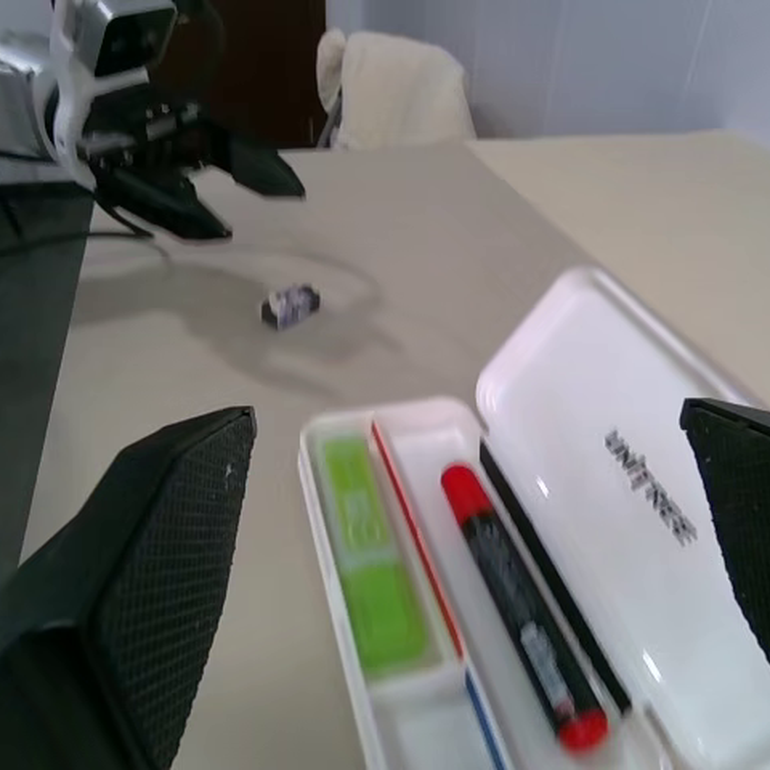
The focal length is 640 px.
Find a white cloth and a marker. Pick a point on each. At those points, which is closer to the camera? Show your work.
White cloth: pixel (398, 89), depth ≈ 112.8 cm
Marker: pixel (515, 616), depth ≈ 24.0 cm
Compare the depths: 24.0 < 112.8
Answer: marker
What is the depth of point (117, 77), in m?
0.292
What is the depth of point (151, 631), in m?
0.064
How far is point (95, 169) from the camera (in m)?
0.308
